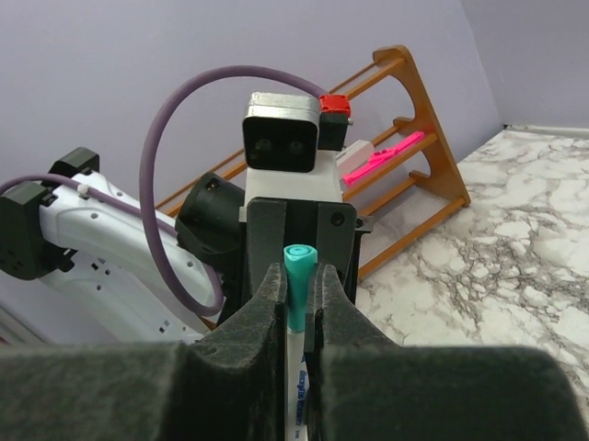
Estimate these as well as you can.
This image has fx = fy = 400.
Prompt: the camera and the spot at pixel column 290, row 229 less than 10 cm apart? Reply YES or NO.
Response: NO

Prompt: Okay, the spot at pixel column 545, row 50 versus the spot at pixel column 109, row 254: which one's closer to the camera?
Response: The spot at pixel column 109, row 254

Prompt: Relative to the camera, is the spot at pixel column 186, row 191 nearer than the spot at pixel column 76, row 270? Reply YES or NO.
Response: NO

